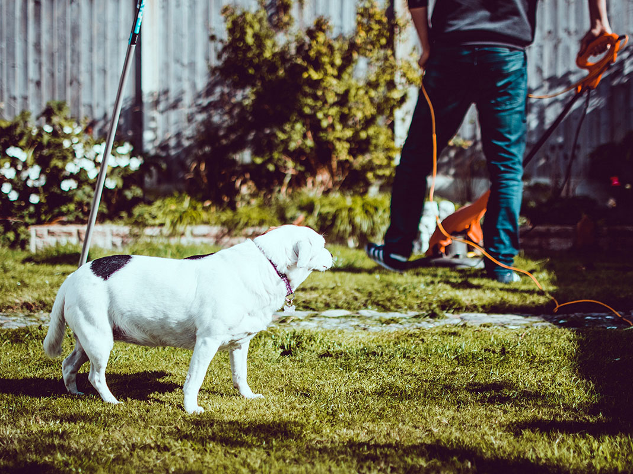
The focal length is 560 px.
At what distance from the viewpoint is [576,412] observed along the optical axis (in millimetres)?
1778

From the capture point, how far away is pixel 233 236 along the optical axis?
5.81 meters

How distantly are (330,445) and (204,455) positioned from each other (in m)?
0.34

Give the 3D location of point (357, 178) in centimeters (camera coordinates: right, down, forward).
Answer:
(51, -74, 703)

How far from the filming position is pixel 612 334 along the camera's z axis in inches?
104

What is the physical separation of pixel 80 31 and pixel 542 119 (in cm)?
611

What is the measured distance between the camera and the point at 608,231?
235 inches

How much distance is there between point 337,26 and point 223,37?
148 cm

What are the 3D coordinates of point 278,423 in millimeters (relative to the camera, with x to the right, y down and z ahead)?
(-116, 572, 1706)

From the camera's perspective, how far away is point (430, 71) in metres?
3.66

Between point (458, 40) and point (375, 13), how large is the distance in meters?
3.56

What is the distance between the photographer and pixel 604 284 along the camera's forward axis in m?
3.89

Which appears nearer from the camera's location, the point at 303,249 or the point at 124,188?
the point at 303,249

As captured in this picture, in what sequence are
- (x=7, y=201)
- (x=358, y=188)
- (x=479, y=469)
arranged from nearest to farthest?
(x=479, y=469), (x=7, y=201), (x=358, y=188)

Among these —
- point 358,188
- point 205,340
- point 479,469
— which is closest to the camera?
point 479,469

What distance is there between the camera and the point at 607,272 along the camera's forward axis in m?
4.37

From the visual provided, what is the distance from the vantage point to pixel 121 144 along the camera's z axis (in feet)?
20.7

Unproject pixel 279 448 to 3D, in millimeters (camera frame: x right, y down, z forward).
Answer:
(-103, 583, 1535)

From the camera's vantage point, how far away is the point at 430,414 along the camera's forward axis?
1776 millimetres

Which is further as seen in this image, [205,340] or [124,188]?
[124,188]

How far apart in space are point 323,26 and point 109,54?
2847mm

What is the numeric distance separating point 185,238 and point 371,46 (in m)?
3.29

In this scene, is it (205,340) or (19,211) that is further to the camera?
(19,211)
